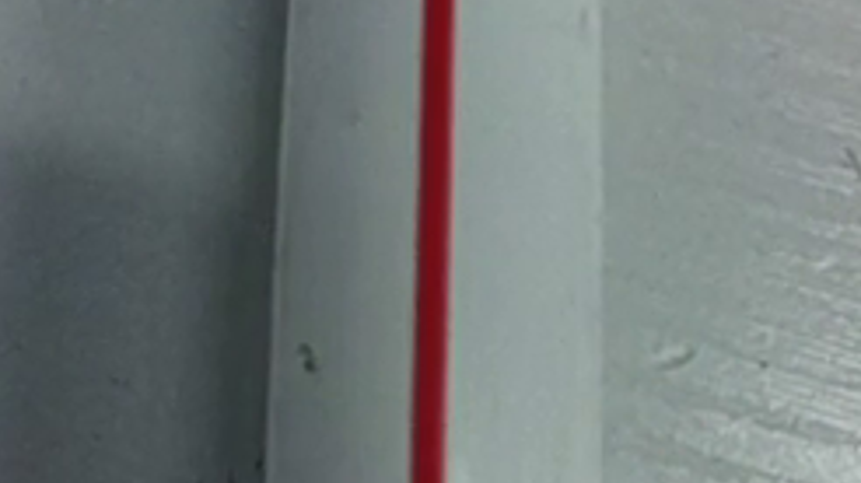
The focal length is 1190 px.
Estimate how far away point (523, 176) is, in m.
0.10
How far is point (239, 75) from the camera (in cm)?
10.9
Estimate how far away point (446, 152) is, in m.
0.10
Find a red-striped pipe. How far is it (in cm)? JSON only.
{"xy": [435, 414], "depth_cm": 9.4}
